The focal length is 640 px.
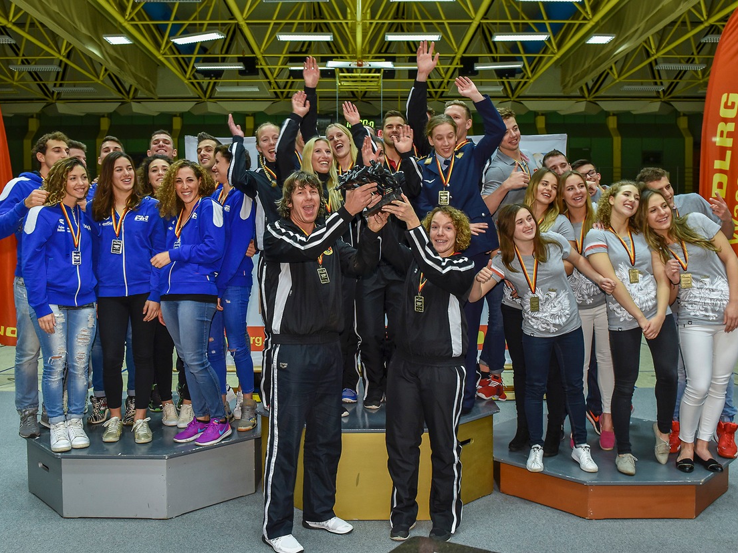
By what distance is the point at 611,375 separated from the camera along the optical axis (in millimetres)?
3790

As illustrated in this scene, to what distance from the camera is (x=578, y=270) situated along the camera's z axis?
12.2 feet

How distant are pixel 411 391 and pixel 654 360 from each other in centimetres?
152

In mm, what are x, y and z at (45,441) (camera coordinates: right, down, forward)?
(-1807, 921, 3559)

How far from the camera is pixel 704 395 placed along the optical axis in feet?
11.6

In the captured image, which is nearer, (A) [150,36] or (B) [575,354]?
(B) [575,354]

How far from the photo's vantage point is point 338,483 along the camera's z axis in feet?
11.1

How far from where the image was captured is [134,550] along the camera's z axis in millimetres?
2996

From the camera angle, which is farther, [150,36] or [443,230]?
[150,36]

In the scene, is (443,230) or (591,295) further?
(591,295)

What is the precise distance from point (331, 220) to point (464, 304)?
957 millimetres

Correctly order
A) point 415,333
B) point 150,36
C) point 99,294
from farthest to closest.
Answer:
1. point 150,36
2. point 99,294
3. point 415,333

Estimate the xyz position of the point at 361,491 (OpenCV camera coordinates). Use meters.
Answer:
(-0.04, 1.13, 3.36)

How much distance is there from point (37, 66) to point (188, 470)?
487 inches

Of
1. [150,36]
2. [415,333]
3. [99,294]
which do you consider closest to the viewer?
[415,333]

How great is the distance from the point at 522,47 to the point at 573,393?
1157cm

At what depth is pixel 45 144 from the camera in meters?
3.94

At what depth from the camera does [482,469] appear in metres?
3.63

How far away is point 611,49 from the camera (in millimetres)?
11931

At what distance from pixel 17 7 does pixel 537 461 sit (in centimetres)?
1163

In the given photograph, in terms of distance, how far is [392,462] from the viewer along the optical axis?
308cm

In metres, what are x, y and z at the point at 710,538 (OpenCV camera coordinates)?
(1.66, 1.28, 3.11)

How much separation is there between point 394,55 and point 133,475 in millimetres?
10913
